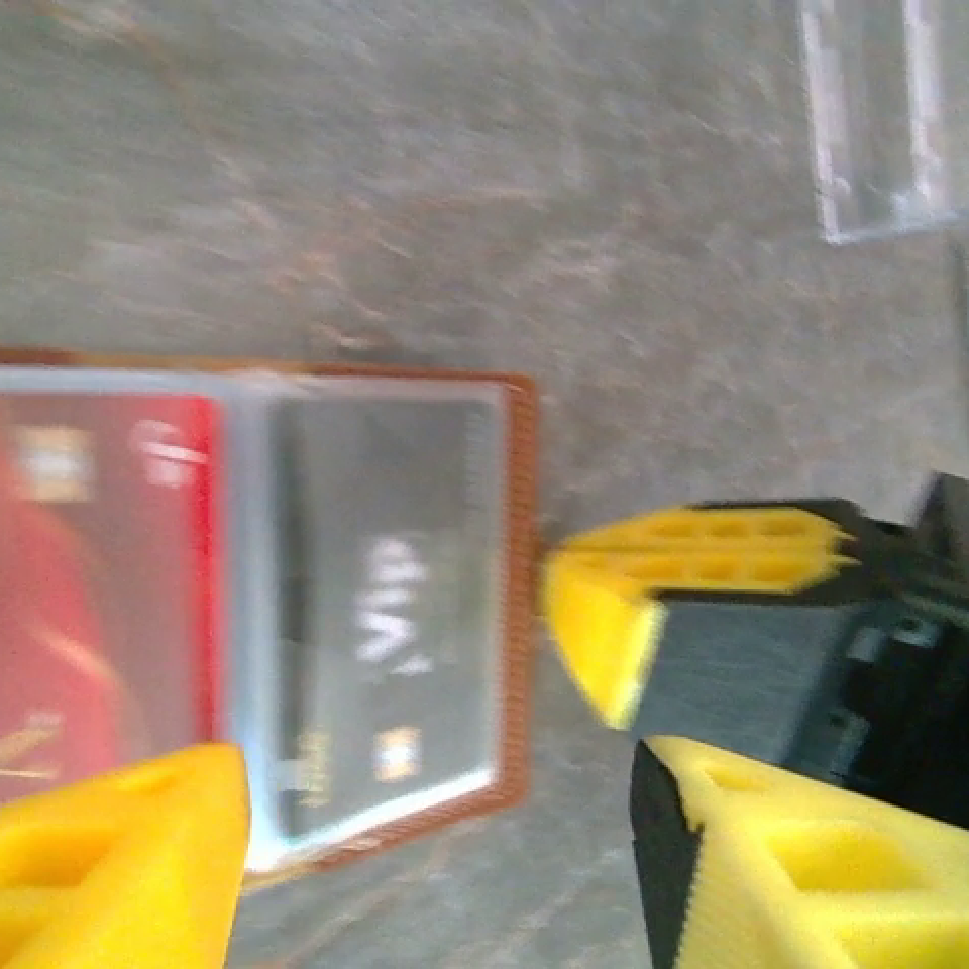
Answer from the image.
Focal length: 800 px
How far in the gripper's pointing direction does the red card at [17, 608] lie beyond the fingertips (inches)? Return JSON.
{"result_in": 1.0}

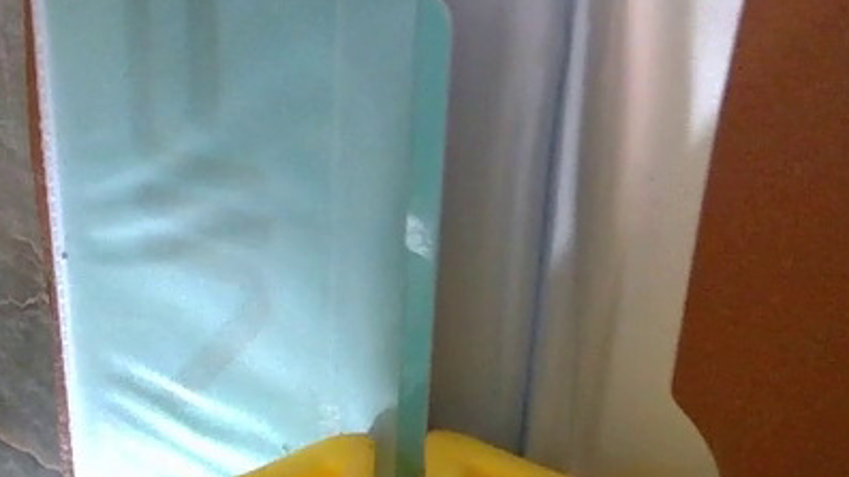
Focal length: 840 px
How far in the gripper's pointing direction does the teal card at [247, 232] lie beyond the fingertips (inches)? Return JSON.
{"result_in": 0.4}

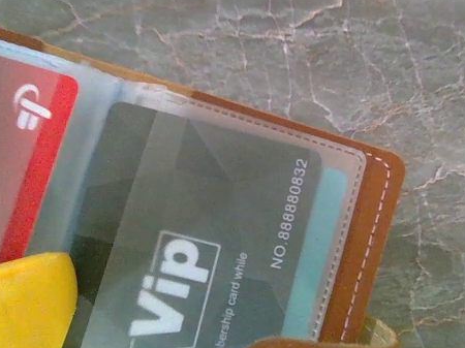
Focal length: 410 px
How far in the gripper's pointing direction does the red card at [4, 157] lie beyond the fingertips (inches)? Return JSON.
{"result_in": 0.4}

